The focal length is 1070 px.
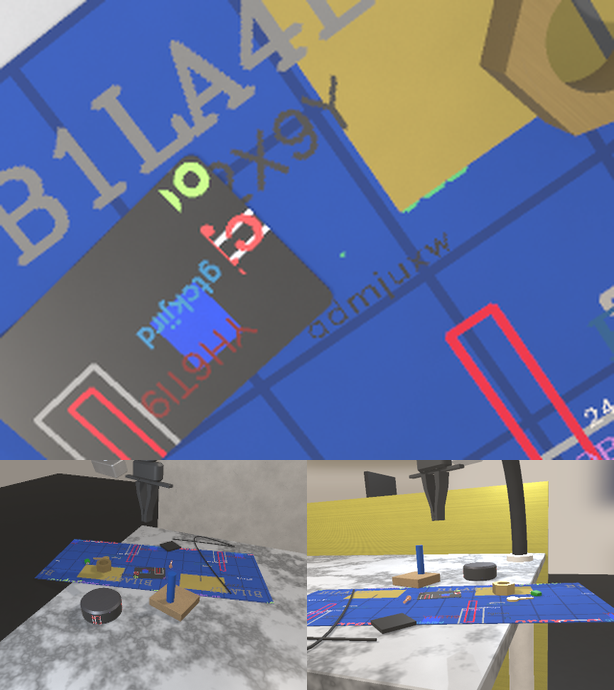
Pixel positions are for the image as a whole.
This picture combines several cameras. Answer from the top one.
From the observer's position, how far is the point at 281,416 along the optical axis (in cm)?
28.5

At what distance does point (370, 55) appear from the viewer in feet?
0.867

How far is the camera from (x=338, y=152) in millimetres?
269

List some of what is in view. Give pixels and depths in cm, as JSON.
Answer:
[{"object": "card", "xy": [149, 331], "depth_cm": 27.3}]

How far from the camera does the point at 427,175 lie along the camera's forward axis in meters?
0.274

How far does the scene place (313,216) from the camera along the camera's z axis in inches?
10.72

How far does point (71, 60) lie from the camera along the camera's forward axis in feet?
0.835

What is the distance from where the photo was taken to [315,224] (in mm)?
273

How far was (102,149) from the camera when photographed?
0.261 m
